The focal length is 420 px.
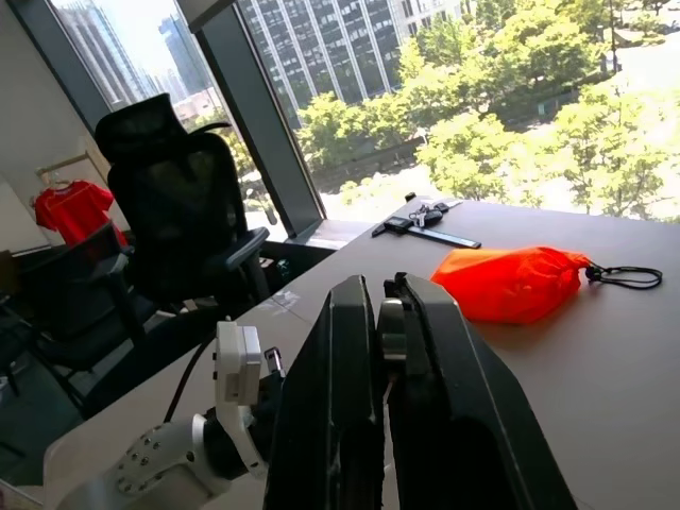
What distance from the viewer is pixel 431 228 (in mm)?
772

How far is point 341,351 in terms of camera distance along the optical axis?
0.070m

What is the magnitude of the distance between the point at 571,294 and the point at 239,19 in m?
1.504

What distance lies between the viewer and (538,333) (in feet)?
1.540

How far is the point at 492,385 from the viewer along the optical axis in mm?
65

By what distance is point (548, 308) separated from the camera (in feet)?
1.557

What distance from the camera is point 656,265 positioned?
49.1 centimetres

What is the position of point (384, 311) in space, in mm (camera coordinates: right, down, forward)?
(9, 10, 81)

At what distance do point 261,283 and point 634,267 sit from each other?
2.952ft

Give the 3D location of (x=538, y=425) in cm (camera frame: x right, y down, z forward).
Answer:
(2.9, 2.4, 6.2)

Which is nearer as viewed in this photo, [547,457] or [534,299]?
[547,457]

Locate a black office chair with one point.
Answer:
(181,202)

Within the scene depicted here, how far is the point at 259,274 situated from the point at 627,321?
2.973 ft

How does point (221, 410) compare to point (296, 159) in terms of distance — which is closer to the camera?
point (221, 410)

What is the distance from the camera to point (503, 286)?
0.484 meters

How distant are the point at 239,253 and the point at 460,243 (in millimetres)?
585

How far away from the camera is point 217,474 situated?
31.0 centimetres

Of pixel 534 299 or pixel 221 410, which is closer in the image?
pixel 221 410
